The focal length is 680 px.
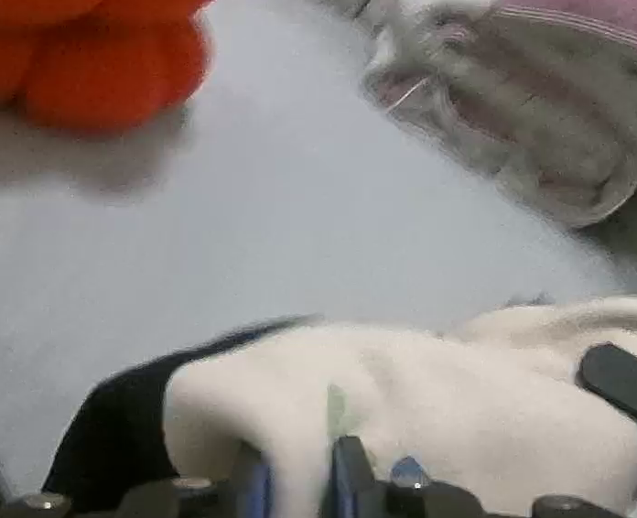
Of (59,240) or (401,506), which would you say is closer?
(401,506)

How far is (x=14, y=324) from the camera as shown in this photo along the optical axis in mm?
339

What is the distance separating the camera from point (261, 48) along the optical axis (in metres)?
0.99

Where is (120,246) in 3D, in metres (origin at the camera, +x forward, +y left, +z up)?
(0.445, 0.132, 0.009)

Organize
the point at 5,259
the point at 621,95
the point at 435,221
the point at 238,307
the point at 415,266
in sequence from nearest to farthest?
the point at 5,259, the point at 238,307, the point at 415,266, the point at 435,221, the point at 621,95

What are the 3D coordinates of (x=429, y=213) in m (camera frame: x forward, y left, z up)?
(0.831, -0.136, 0.056)

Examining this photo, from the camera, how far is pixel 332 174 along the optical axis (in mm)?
755

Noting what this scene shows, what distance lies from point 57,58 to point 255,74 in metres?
0.43

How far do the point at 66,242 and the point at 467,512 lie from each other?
371 mm

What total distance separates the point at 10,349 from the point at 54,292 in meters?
0.06

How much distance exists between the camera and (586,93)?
1.05 metres

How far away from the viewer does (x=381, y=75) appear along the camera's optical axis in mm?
1103

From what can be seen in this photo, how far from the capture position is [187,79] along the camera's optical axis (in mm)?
599

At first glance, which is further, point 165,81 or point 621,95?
point 621,95

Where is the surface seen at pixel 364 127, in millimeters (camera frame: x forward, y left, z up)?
(957, -66, 186)

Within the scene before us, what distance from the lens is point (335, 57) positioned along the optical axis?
1.19 m

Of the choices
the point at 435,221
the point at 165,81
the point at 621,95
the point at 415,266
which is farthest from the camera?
the point at 621,95

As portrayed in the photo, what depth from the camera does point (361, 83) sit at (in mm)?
1142

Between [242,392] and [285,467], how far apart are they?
0.02 m

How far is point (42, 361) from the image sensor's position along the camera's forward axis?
33.3 centimetres

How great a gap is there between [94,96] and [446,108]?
2.277ft

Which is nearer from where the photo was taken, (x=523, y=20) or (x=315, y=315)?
(x=315, y=315)

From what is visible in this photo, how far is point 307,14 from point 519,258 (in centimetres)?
73.7
